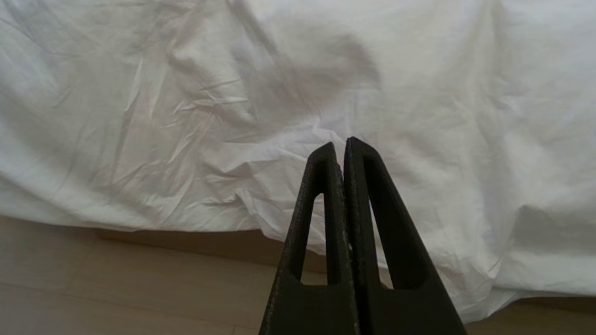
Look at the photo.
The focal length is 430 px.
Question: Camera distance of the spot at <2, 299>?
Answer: 80 cm

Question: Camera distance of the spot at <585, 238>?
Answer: 38 cm

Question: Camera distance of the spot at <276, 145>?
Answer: 41 cm

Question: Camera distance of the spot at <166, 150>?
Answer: 48 cm

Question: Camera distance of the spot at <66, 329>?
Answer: 76 cm

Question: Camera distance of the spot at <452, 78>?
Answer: 34 cm

